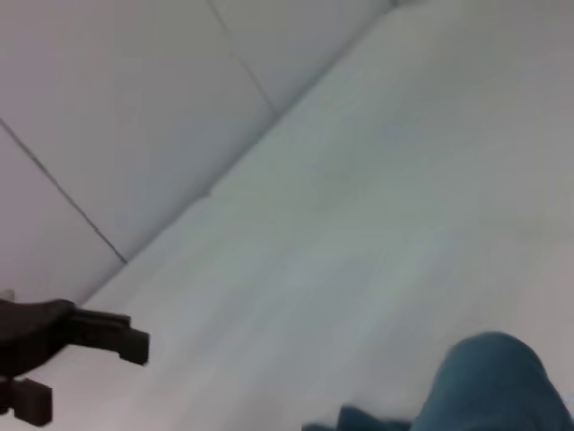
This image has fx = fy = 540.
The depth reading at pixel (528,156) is 22.4 inches.
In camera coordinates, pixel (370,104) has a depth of 34.2 inches.
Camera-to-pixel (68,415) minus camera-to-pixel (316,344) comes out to 4.2 inches.
